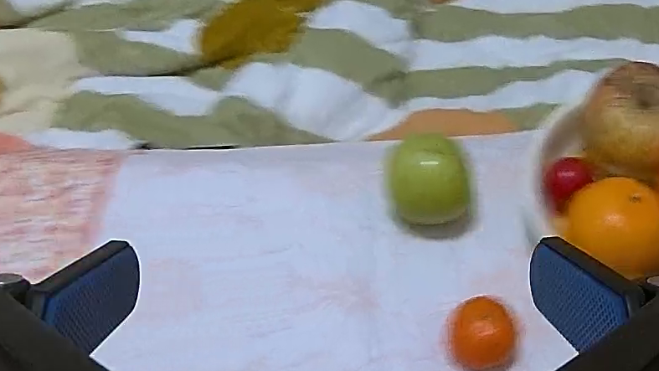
- Would shoving the small mandarin seen at (482, 332) leftward bring it closer to the middle of the picture?
= yes
- If you covered the left half of this photo with your hand, would most of the small mandarin seen at (482, 332) still be visible?
= yes
